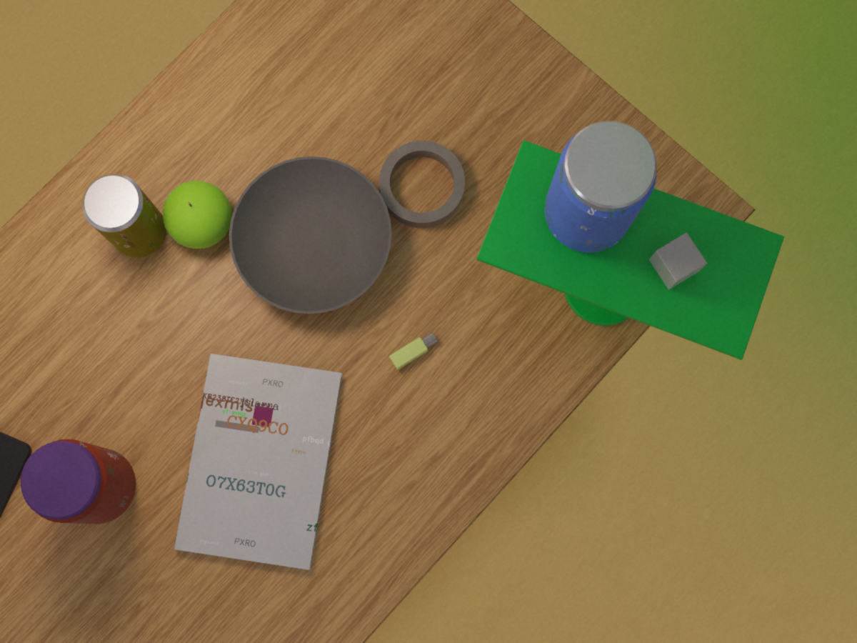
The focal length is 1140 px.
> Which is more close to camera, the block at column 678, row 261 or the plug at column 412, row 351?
The block.
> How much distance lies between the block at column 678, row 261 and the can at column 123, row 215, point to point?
59 cm.
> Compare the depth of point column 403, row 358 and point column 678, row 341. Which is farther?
Point column 678, row 341.
